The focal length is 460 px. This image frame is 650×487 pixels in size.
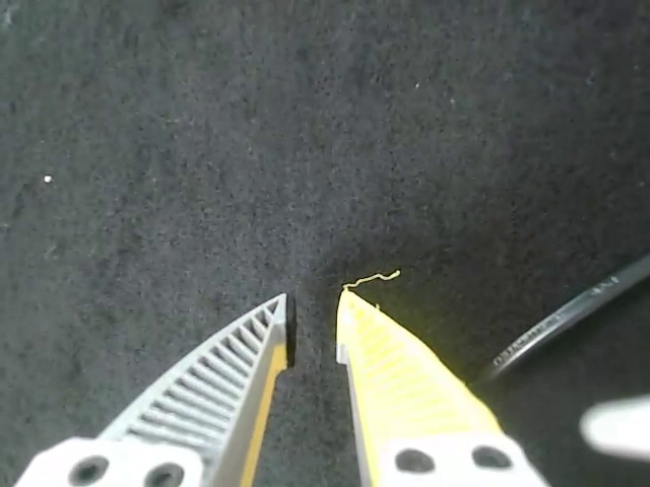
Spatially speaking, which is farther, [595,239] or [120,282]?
[120,282]

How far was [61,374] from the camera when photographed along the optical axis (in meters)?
0.152

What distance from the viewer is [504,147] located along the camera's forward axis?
0.386 ft

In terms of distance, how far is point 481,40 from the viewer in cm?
11.6

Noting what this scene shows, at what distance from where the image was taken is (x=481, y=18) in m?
0.115

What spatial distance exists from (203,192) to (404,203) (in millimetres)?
58

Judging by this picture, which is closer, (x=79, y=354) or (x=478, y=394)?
(x=478, y=394)

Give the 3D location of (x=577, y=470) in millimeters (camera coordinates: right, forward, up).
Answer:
(71, 124, -62)

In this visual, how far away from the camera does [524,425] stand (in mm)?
125

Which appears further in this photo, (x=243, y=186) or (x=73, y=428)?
(x=73, y=428)

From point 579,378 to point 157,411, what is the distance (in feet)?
0.342

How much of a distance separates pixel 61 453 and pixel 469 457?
64 millimetres

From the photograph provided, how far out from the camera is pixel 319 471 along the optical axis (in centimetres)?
13.9

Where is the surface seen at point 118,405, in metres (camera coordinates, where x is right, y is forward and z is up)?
(-0.063, 0.150, -0.054)

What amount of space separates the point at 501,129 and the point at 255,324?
3.09 inches

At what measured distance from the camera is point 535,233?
0.119 m

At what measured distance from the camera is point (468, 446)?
0.072 meters
